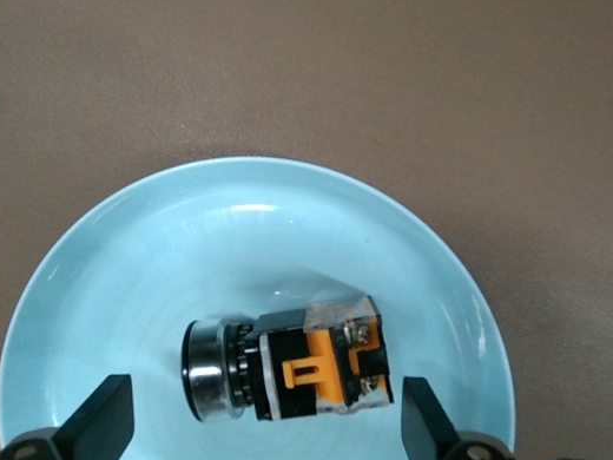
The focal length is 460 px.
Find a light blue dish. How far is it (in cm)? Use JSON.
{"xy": [251, 236], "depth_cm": 16.6}
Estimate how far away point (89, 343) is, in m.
0.17
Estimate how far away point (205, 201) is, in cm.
16.5
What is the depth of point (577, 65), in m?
0.17
